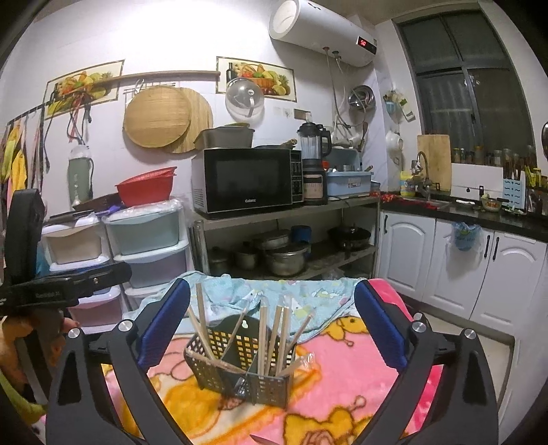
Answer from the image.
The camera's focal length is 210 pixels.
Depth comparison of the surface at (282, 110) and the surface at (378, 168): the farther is the surface at (378, 168).
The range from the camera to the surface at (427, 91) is 4.1 feet.
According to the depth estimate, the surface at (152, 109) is 2.8 feet from the camera.
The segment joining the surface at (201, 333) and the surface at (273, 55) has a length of 5.4 feet.
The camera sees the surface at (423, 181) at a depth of 4.3 feet.
